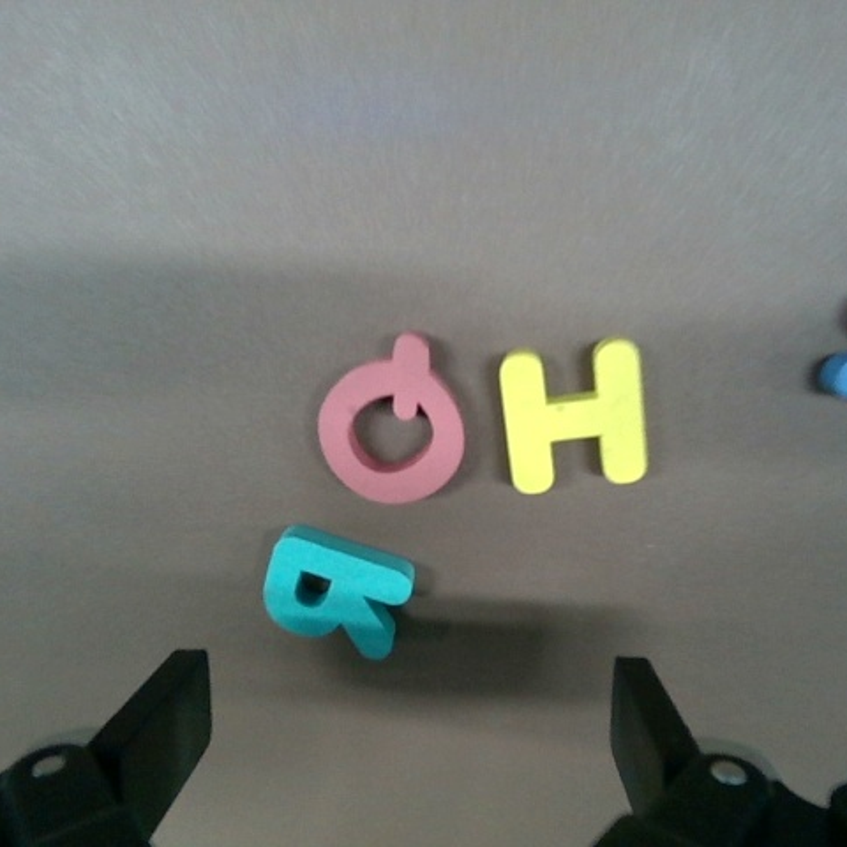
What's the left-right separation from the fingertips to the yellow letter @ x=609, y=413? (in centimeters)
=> 4.3 centimeters right.
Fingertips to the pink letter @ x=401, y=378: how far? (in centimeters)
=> 7.6 centimeters.
